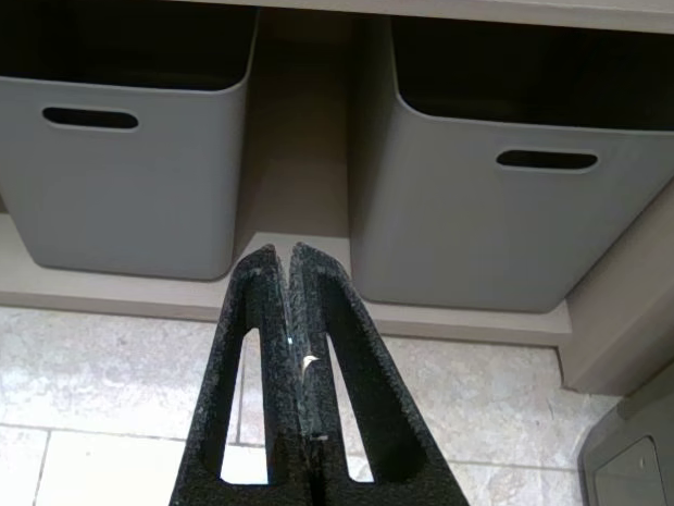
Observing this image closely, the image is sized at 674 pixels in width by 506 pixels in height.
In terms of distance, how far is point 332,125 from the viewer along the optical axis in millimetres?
970

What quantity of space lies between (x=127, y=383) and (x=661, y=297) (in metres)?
0.535

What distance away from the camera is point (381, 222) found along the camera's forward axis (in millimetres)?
694

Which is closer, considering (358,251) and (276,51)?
(358,251)

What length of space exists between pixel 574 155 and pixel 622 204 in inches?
2.84

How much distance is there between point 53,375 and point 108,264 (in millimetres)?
138

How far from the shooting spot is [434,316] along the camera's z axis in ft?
2.710

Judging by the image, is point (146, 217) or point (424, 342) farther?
point (424, 342)

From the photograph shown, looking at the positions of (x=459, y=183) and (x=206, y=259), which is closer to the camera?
(x=459, y=183)

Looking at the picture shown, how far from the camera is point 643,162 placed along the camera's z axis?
2.023 feet

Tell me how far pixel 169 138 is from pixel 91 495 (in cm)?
37.0

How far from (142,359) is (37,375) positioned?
118 mm

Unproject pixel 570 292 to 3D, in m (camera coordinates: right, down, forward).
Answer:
(0.254, 0.045, 0.837)

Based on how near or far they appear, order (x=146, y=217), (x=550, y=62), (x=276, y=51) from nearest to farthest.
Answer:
1. (x=146, y=217)
2. (x=550, y=62)
3. (x=276, y=51)

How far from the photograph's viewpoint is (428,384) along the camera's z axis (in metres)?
0.829

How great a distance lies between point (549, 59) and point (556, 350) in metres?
0.342

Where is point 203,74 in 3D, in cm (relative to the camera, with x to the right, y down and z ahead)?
(-16.5, -21.7, 86.5)

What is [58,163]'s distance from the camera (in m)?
0.618

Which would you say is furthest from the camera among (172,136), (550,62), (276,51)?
(276,51)

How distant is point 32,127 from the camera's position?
57.8cm

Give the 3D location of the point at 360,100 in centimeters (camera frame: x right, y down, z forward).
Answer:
(2.1, -16.1, 77.7)

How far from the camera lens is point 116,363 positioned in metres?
0.771

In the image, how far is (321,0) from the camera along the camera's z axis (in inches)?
18.65
